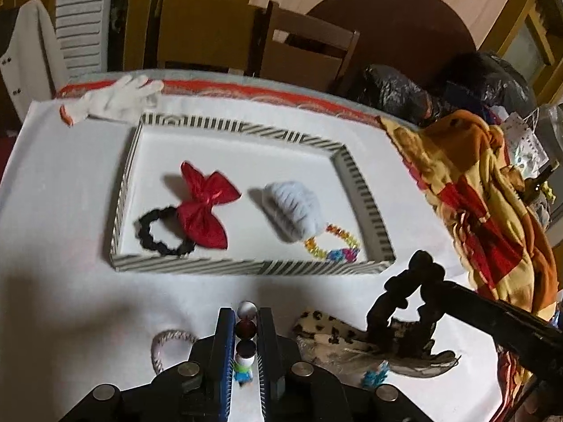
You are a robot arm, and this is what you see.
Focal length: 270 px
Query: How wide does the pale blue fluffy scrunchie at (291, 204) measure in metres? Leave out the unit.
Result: 0.059
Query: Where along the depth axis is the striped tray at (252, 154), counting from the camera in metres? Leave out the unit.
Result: 0.395
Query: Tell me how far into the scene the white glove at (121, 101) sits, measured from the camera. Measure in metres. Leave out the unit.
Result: 0.387
